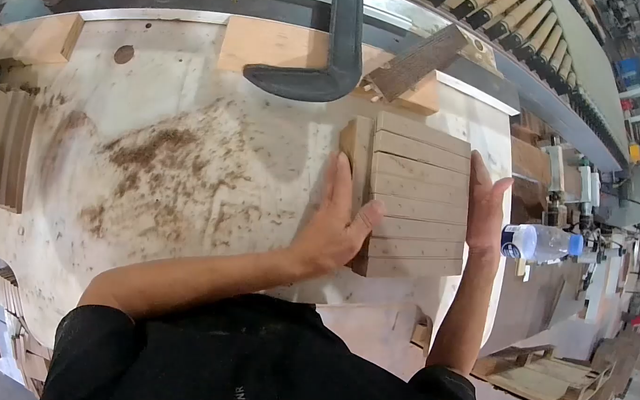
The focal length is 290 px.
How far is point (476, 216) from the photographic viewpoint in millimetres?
412

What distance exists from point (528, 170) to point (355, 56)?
1005mm

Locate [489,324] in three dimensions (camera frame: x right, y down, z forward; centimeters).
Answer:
(40.0, 29.1, 54.7)

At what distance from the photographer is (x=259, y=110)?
391mm

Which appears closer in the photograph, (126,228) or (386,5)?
(126,228)

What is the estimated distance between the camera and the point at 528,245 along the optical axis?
0.434 m

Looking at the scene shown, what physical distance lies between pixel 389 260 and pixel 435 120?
0.285 m

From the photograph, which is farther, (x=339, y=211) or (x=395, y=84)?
(x=395, y=84)

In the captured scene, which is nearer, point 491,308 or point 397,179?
point 397,179

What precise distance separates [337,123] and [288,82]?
0.341 feet

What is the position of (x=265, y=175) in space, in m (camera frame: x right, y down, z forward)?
(-0.076, -0.033, 0.392)

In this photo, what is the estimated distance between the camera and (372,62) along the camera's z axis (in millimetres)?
410

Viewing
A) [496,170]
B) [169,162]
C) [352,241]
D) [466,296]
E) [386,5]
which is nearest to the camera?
[352,241]

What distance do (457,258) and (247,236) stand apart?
31.4 centimetres

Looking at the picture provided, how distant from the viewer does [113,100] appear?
0.323 meters

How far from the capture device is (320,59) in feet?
1.260

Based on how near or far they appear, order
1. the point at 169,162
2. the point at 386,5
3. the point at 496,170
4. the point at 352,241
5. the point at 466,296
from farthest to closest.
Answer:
the point at 496,170
the point at 386,5
the point at 466,296
the point at 169,162
the point at 352,241

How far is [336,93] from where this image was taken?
1.177 feet

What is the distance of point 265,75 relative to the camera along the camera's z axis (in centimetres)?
36.0

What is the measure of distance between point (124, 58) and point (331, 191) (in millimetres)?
374

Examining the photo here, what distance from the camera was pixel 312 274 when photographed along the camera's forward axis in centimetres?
31.3

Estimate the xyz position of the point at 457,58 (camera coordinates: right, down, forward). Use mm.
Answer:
(272, -270, 467)

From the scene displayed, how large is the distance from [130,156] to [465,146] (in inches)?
19.87
